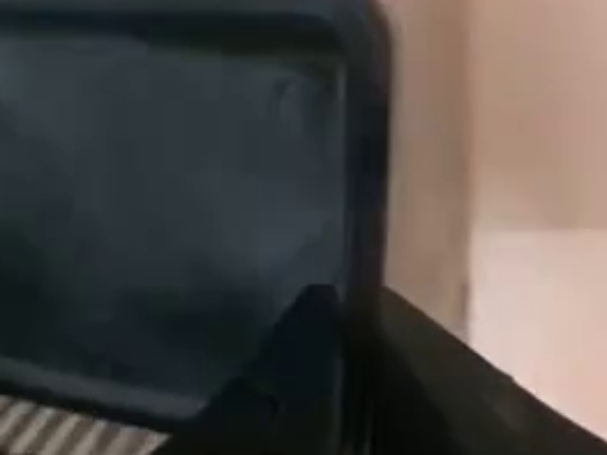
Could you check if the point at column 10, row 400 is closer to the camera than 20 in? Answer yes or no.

Yes.

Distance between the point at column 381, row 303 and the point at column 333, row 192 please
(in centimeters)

The actual distance between the point at column 381, row 303 and the point at column 333, row 192 is close to 5 cm.

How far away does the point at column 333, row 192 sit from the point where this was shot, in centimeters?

Looking through the camera, the point at column 333, row 192 is about 15 cm away.

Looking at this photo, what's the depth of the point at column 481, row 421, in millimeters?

The range from the camera to the point at column 481, row 421 is 67 mm.

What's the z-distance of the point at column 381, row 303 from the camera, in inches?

From the viewpoint of this photo, the point at column 381, row 303 is 4 in away.

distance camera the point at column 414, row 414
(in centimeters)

The point at column 414, row 414 lies at roughly 8 cm from the camera.

